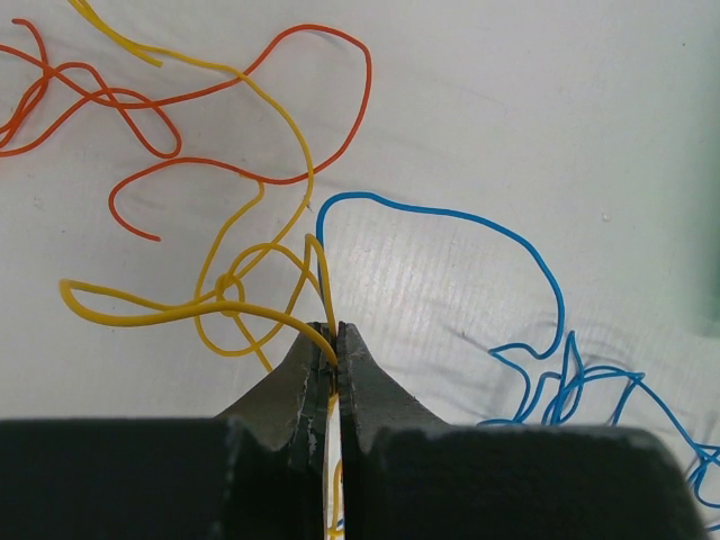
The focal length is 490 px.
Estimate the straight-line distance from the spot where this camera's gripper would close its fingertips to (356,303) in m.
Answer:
0.063

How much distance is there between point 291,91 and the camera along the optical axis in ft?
0.646

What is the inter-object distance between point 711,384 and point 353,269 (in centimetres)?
19.1

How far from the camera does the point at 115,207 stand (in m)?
0.189

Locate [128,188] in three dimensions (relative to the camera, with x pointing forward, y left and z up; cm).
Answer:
(18.9, 9.2, 3.2)

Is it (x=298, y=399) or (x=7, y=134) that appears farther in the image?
(x=7, y=134)

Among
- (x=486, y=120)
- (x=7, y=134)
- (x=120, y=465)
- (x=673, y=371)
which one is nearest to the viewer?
(x=120, y=465)

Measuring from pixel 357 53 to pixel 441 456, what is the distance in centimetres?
19.7

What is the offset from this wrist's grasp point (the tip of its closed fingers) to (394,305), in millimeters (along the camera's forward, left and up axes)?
(66, -23, 3)

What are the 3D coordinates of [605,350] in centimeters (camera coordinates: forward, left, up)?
(23.6, -11.6, -3.8)

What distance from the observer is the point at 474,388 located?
22.7 centimetres

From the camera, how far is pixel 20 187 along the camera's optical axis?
0.597 ft

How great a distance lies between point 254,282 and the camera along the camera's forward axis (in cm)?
20.2

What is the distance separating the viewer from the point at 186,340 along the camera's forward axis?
7.87 inches

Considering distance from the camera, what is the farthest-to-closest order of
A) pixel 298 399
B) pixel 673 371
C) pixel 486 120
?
pixel 673 371 → pixel 486 120 → pixel 298 399

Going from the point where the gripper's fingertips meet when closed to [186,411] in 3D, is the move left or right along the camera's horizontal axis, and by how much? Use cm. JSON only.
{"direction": "left", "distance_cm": 6.5}

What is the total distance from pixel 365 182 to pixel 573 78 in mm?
104

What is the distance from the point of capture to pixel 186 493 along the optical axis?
2.9cm

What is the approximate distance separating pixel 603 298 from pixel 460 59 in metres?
0.128

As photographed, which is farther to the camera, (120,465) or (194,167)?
(194,167)

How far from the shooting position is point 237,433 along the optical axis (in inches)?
1.31

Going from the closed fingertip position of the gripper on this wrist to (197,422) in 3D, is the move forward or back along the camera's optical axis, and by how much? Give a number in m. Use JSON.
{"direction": "back", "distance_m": 0.116}

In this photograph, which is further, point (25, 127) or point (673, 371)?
point (673, 371)

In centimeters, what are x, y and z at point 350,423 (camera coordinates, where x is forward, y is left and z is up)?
(7.4, 0.2, -2.3)

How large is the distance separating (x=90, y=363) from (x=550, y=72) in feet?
0.758

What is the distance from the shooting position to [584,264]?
0.229 metres
